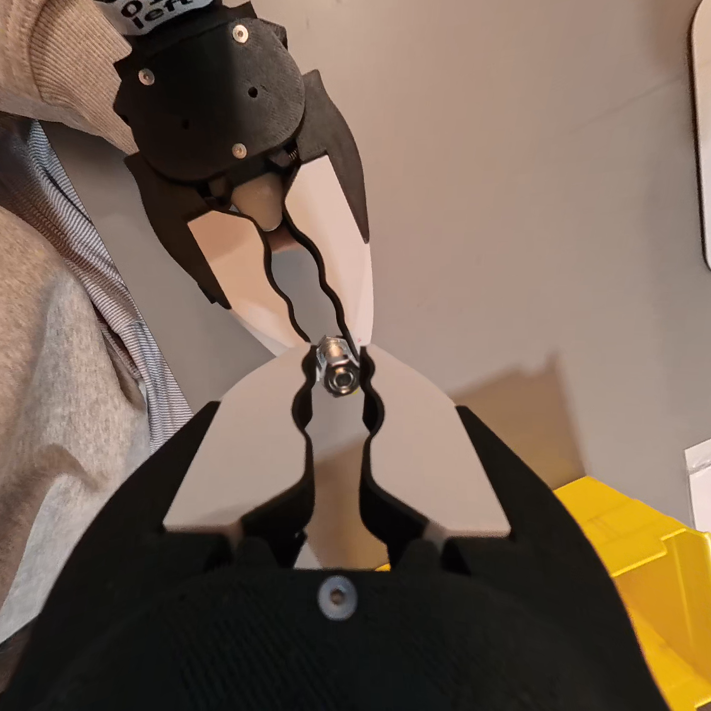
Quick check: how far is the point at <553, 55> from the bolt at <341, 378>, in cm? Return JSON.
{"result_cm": 31.1}

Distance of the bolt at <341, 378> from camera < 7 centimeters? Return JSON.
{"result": false}

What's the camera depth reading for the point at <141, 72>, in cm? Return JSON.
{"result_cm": 12.9}

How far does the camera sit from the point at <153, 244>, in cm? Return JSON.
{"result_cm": 25.2}

